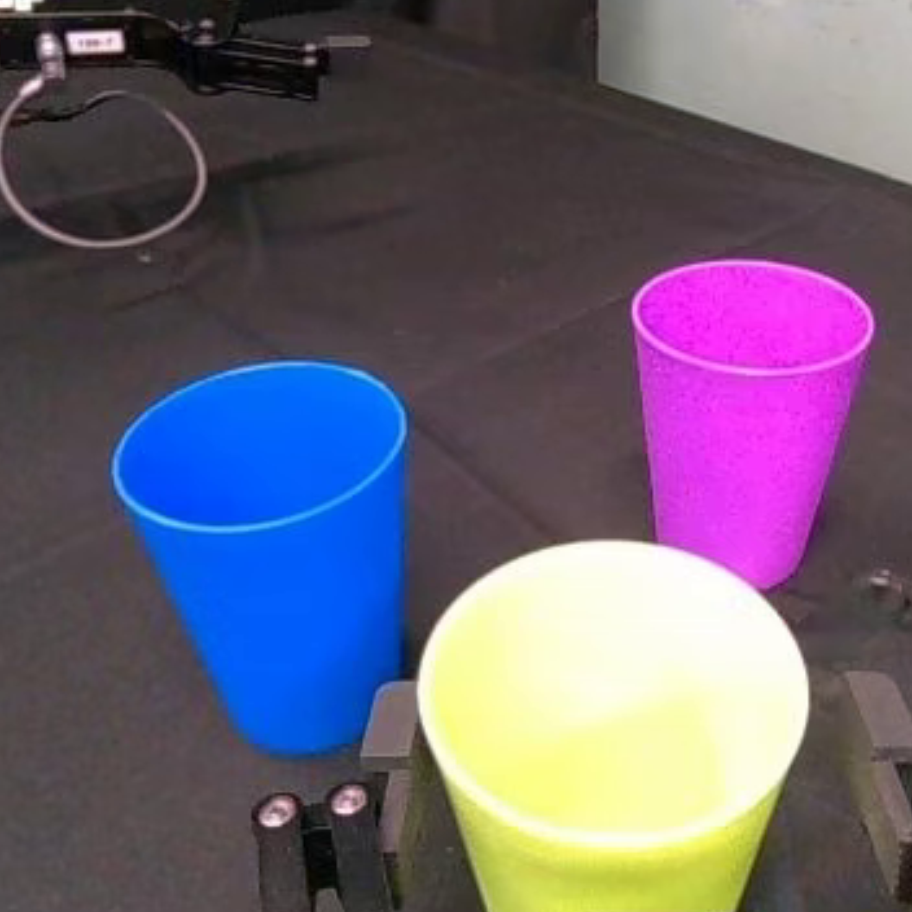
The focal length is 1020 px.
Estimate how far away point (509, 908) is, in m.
0.172
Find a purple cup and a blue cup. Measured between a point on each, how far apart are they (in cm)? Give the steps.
Purple cup: pixel (752, 345), depth: about 30.9 cm
Blue cup: pixel (257, 480), depth: about 26.3 cm
Offset in the image plane: about 14.1 cm
Depth offset = 30.9 - 26.3 = 4.6 cm
Straight-line distance = sqrt(offset in the image plane^2 + depth offset^2) = sqrt(14.1^2 + 4.6^2) = 14.8 cm
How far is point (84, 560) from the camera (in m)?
0.314
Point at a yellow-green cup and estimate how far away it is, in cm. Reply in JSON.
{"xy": [607, 687], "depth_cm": 20.0}
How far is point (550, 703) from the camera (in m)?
0.198
